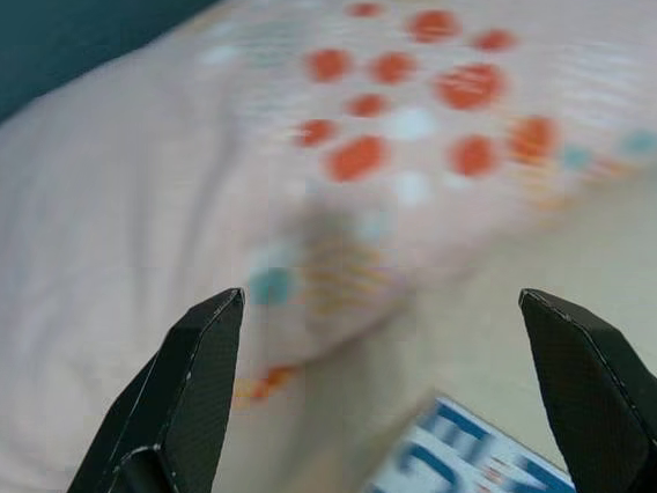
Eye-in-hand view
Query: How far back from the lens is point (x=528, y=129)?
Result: 297 mm.
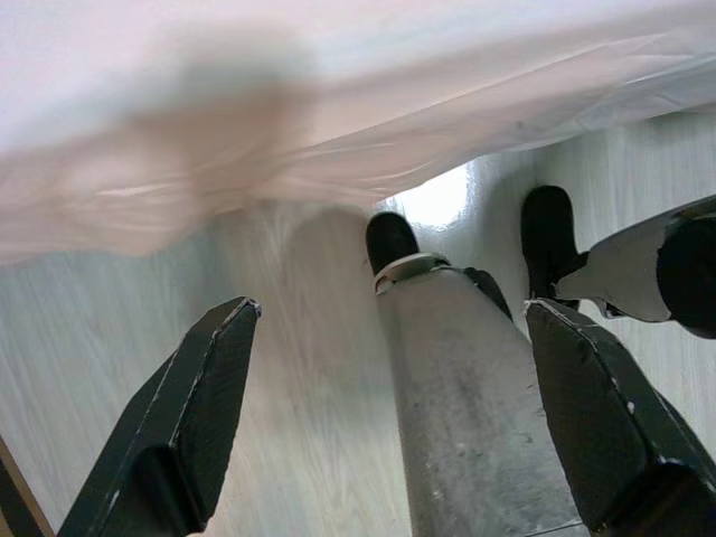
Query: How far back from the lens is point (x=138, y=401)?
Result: 73 mm.
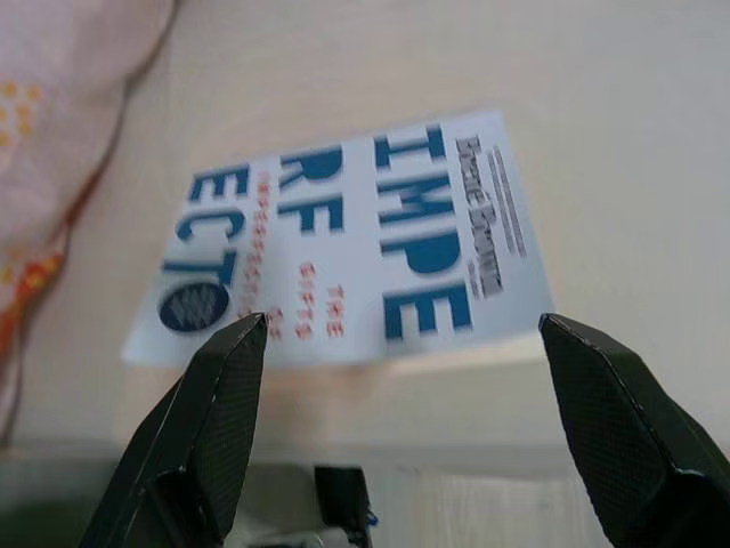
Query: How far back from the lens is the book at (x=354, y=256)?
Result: 261 mm.
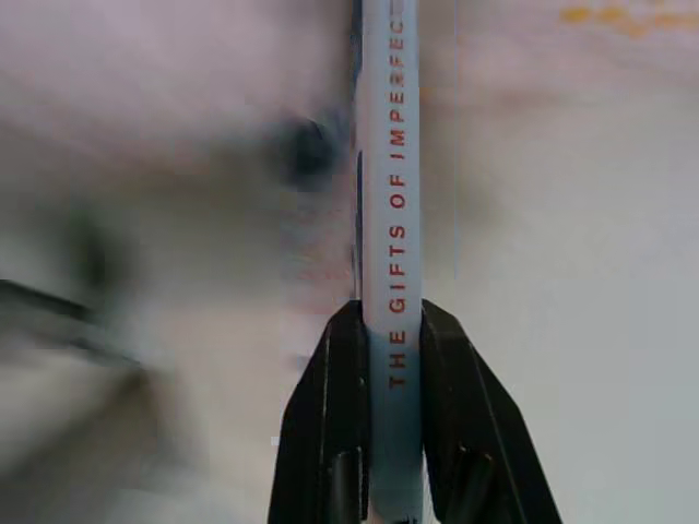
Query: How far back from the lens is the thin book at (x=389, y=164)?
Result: 89 mm.
